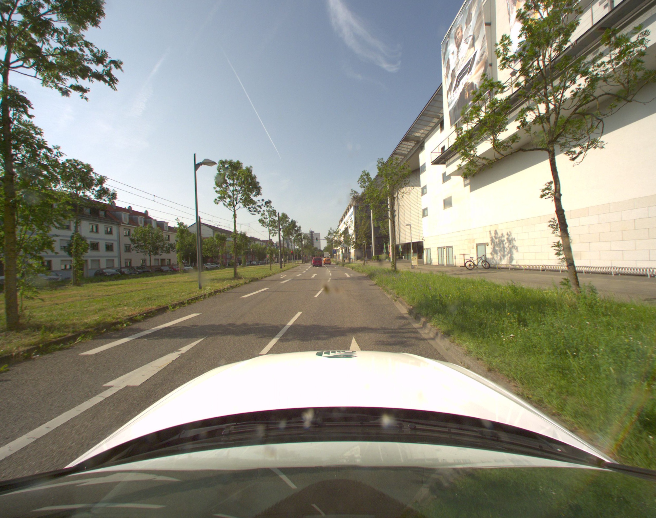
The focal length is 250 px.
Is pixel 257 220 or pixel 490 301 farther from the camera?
pixel 257 220

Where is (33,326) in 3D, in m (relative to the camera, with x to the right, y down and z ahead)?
(-6.00, 1.36, 4.92)

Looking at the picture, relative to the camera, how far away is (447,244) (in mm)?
27453

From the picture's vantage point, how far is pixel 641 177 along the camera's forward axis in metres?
10.8

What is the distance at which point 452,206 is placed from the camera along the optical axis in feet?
85.1

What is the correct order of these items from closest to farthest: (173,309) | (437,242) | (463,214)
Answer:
1. (173,309)
2. (463,214)
3. (437,242)

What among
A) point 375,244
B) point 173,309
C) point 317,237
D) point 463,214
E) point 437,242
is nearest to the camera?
point 173,309

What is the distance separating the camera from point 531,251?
54.3 ft

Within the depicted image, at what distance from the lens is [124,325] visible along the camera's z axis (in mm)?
5754

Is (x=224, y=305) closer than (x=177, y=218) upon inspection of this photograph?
Yes

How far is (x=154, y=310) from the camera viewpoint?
7.03 meters

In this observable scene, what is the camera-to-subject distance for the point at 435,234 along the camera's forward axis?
29807 millimetres

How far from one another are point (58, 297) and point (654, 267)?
2521 centimetres

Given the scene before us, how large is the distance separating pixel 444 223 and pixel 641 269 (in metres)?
17.7

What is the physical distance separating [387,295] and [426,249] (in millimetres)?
26025

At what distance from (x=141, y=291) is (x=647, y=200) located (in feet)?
75.3

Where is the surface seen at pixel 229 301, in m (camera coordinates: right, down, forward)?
(-3.73, 1.55, 8.89)

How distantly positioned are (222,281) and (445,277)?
12.3 metres

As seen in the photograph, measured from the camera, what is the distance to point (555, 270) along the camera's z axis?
1457 cm

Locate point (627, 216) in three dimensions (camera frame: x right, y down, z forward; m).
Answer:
(13.66, -1.87, 11.39)

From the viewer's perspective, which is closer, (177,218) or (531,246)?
(531,246)

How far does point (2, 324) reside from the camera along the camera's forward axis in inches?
199

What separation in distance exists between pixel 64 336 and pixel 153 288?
8745 millimetres
